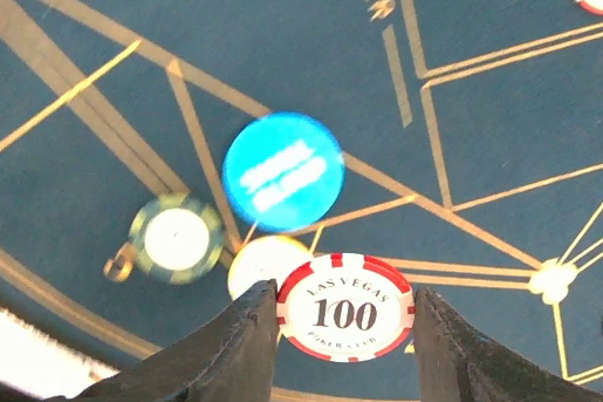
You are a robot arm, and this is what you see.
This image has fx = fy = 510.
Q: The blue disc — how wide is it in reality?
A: 5.2 centimetres
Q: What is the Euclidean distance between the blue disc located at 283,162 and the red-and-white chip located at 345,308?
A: 9.3 centimetres
